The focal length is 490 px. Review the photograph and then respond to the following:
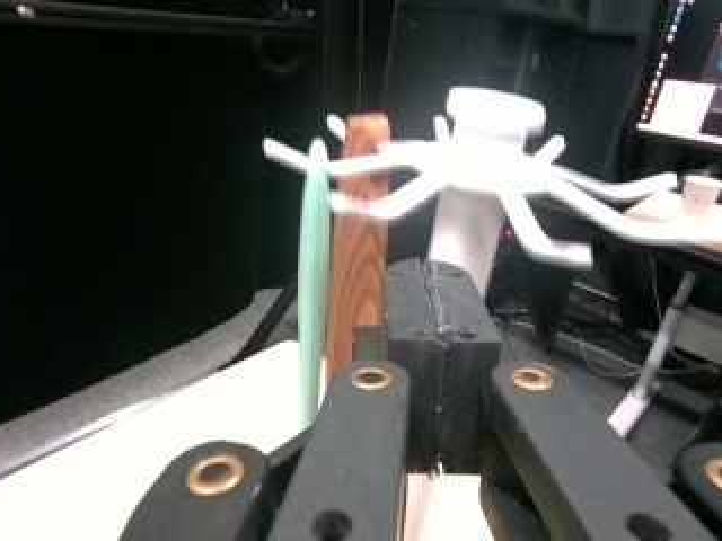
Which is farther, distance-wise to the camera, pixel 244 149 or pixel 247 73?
pixel 244 149

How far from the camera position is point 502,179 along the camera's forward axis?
132mm

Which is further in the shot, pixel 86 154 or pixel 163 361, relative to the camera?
pixel 163 361

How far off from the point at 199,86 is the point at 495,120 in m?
1.331

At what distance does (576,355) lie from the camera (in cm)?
186.8

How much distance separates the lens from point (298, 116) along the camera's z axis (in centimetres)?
155.6

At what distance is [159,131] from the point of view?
1.268 meters

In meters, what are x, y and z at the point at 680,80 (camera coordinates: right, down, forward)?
(0.871, -0.521, 1.296)

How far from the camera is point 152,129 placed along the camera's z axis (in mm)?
1252

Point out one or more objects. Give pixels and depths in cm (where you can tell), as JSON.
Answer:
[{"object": "white cup", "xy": [702, 190], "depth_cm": 104.4}, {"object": "mint-green handle", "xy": [312, 280]}, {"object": "brown wooden handle", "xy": [359, 237]}]

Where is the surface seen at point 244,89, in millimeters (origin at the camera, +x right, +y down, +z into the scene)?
(-329, -516, 1401)

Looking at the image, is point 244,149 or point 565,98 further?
point 565,98

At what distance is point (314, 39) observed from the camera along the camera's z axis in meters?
1.387

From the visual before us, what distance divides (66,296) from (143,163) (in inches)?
15.37

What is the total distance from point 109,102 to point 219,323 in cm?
79.1

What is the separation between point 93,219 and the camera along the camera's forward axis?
123.9 cm

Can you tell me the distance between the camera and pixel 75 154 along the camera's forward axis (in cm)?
114.7

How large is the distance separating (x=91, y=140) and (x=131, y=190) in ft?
0.519
